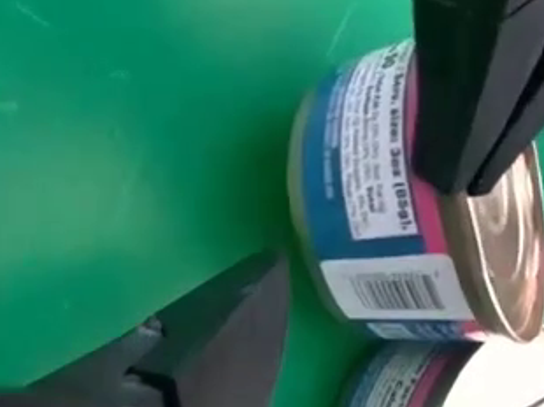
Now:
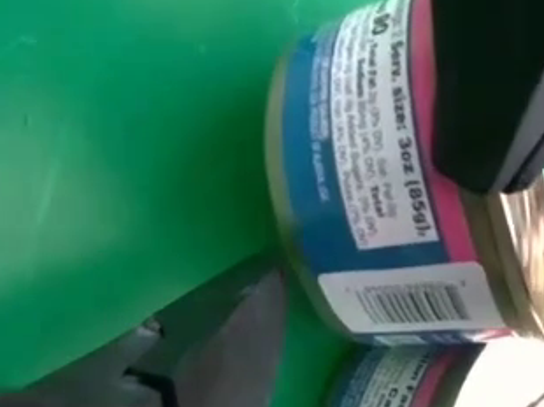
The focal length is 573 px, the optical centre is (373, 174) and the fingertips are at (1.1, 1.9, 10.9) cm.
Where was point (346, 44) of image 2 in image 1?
[361, 75]
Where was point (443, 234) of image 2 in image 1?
[420, 228]
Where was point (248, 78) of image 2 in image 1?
[287, 106]
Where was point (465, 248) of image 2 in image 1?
[438, 241]
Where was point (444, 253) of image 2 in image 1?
[421, 245]
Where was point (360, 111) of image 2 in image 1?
[364, 126]
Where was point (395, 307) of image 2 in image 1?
[382, 294]
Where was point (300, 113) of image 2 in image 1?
[318, 127]
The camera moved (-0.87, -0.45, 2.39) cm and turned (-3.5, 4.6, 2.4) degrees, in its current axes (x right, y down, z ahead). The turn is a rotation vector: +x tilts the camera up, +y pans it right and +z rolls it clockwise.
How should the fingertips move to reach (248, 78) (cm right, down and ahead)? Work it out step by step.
Same point in image 1: (287, 106)
Lens distortion: small, but the point shifts too little to triangulate reliably
Depth by eye: about 14.6 cm
Right of the camera = (x - centre x) * depth / focal length = (248 - 373) * 14.6 / 573 = -3.2 cm
Down from the camera = (y - centre y) * depth / focal length = (78 - 174) * 14.6 / 573 = -2.4 cm
Offset = (right, down, depth) - fingertips = (-3.2, -2.4, 14.6) - (1.1, 1.9, 10.9) = (-4.3, -4.3, 3.7) cm
Would the fingertips close on that exact spot? no
